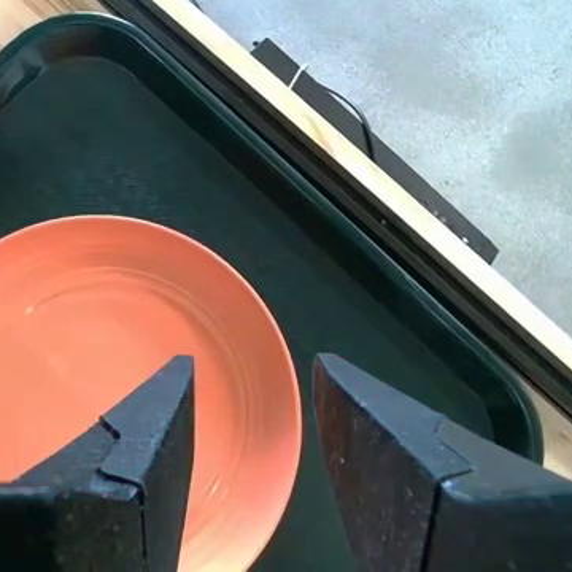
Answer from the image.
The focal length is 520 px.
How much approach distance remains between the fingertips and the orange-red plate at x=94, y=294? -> ~223 mm
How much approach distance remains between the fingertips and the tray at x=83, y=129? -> ~282 mm
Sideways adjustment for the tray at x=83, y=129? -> 101 mm left
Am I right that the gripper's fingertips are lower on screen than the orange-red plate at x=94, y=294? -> Yes
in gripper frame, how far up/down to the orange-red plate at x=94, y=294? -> 69 mm down
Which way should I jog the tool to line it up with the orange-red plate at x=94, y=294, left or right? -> Left
